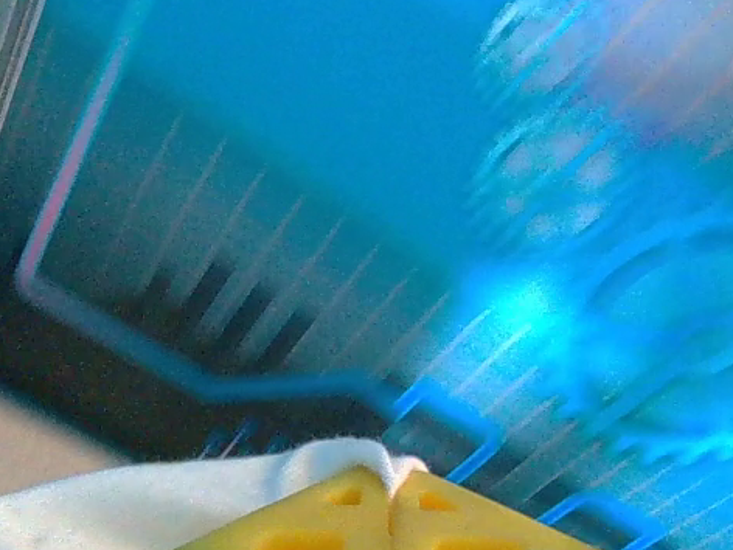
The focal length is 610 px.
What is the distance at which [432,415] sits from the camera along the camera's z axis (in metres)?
0.60

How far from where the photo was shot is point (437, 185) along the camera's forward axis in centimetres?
47.5

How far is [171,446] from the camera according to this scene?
66.9 cm

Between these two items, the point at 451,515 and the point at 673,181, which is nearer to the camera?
the point at 451,515

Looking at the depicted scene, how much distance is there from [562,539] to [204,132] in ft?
1.50

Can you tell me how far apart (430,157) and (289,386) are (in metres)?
0.27

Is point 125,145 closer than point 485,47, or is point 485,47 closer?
point 485,47

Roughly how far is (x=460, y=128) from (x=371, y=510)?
1.331 ft

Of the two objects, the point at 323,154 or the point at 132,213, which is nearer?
the point at 323,154

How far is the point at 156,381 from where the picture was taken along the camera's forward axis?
0.62 m

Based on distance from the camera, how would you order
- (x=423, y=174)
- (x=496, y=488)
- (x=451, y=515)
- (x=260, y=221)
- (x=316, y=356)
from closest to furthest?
1. (x=451, y=515)
2. (x=423, y=174)
3. (x=260, y=221)
4. (x=316, y=356)
5. (x=496, y=488)

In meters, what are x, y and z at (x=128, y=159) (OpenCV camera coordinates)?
(-0.195, -0.095, 0.498)

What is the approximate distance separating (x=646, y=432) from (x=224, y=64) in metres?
0.50

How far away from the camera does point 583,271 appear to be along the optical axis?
0.50 meters

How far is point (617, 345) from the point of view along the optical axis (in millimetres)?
528

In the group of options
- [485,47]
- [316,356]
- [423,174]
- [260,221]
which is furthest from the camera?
[316,356]

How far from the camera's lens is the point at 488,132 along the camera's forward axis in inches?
17.67

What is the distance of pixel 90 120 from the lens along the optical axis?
1.591 feet

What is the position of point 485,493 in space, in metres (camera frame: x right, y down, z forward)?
(0.128, 0.234, 0.641)

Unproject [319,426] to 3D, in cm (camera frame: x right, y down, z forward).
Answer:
(-4.8, 15.6, 62.4)

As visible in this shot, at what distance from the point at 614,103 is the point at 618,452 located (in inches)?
13.74

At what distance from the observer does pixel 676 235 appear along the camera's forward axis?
0.47m

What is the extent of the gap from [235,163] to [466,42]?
0.661ft
